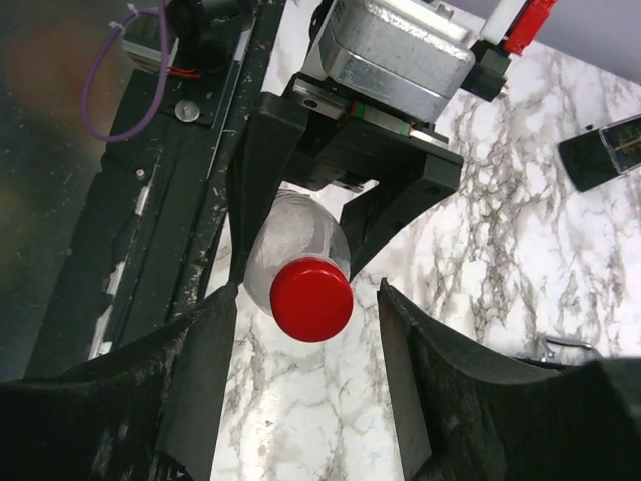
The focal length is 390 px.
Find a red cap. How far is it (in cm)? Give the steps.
Pixel: (310, 296)
Edges: (311, 257), (311, 341)
Size in pixels = 341 - 257 = 84 px
Real size ~ 3.2 cm
Distance = focal length * real size / size in pixels = 390 * 3.2 / 84 = 14.9 cm
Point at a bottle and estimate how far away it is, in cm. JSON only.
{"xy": [296, 273], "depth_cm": 14.4}
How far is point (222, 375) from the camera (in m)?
0.13
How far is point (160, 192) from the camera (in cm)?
48.1
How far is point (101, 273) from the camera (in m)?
0.45
